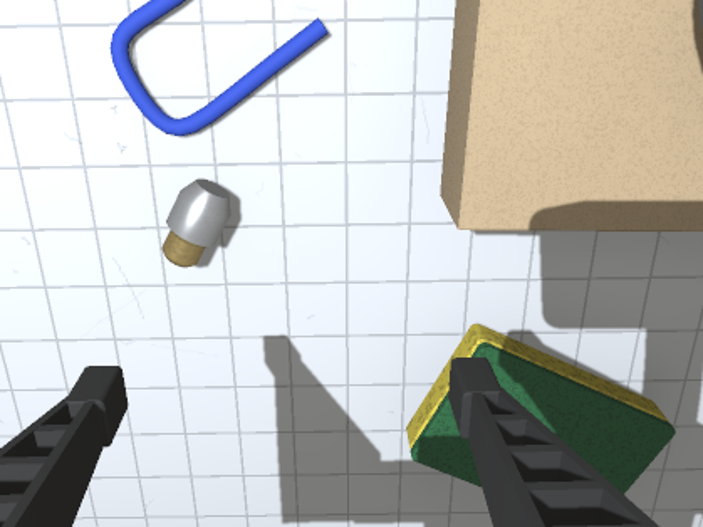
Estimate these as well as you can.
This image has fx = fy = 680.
Check which of the box located at (616, 88) and the surface at (208, 116) is farther from the camera.
The surface at (208, 116).
Depth check: is the surface at (205, 145) in front of the surface at (150, 395) from the camera's point of view? Yes or no?
Yes.
From the plug located at (195, 222), how far is the box located at (616, 88)?
Approximately 6.1 inches.
Which one is less deep in the scene, the sponge located at (556, 398) or the surface at (594, 170)?
The surface at (594, 170).
Give an estimate of the distance between the sponge located at (556, 398) and the surface at (322, 163).
Approximately 5.5 inches.
What's the camera depth reading for the plug located at (195, 222)?
Approximately 10.2 inches.
Next, the distance between the surface at (594, 170) and the surface at (336, 262).
Approximately 4.3 inches.
How far back from the lens is the surface at (322, 163)?
Approximately 10.8 inches.
